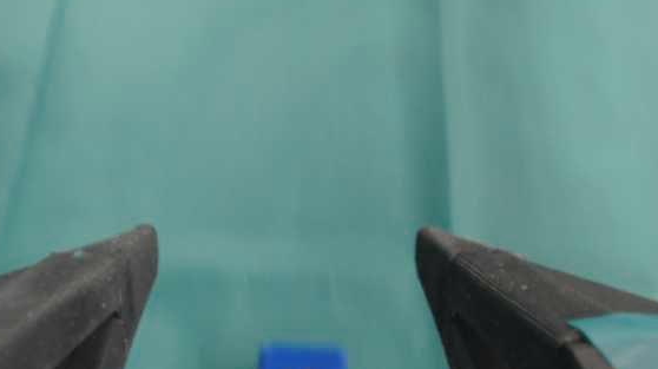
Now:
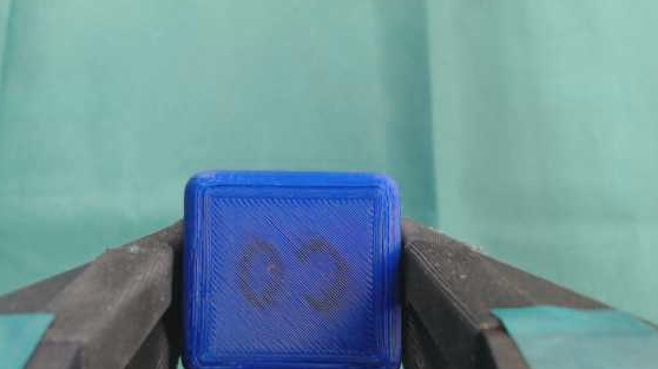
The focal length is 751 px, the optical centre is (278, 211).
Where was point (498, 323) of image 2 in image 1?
on the gripper
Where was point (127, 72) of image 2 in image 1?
[152, 131]
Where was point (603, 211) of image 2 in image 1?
[622, 278]
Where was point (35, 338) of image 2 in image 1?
on the gripper
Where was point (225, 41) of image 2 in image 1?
[248, 105]
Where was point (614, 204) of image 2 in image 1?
[633, 272]
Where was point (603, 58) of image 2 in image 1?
[616, 131]
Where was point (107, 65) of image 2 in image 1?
[132, 124]
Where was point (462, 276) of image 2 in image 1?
on the gripper
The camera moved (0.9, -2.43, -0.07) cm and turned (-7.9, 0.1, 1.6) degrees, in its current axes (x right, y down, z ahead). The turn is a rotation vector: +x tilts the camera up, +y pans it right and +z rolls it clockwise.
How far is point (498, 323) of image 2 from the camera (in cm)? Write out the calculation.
Match in image 1: it moves with the camera, so can't triangulate
Depth ≈ 10.1 cm
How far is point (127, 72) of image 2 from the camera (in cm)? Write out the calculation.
Match in image 1: (152, 131)
Lens distortion: small
Corrected for the turn = (152, 131) rotated by (7.9, -0.1, -1.6) degrees = (144, 28)
Disparity in y = 28 - 72 = -44 px
Pixels from centre = 28 - 211 = -183 px
Depth = (focal length × move down - pixels from centre × move ahead) / disparity = (751 × (-2.43) - (-183) × (-0.07)) / (-44) = (-1824.93 - 12.81) / (-44) = -1837.74 / (-44) = 41.8 cm
